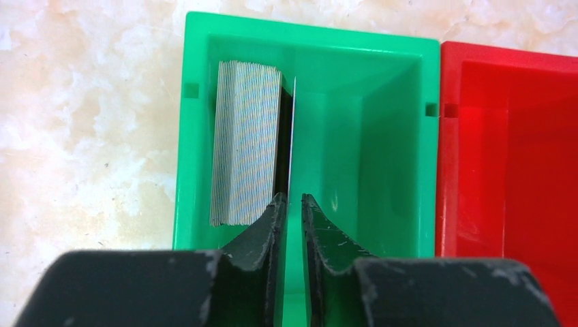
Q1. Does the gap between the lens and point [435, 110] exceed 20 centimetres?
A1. No

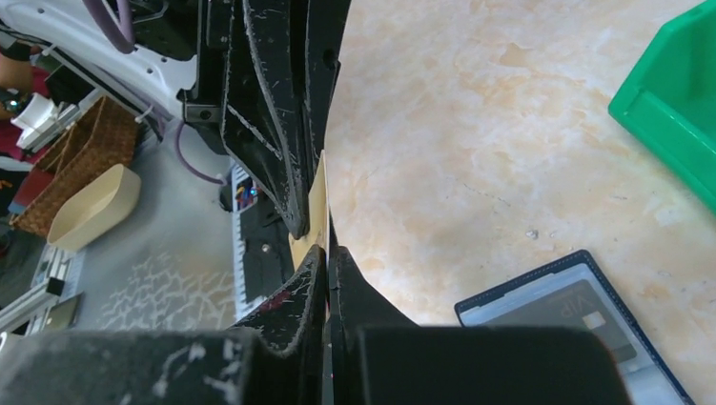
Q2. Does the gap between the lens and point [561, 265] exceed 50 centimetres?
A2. No

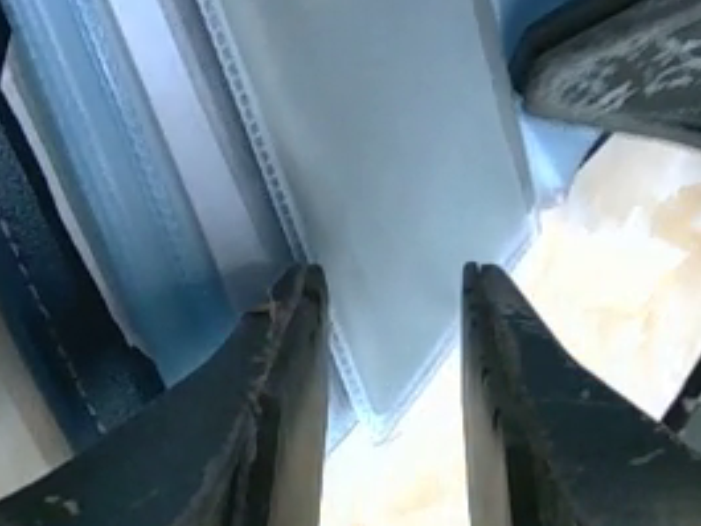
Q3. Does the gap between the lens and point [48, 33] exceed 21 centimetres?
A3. No

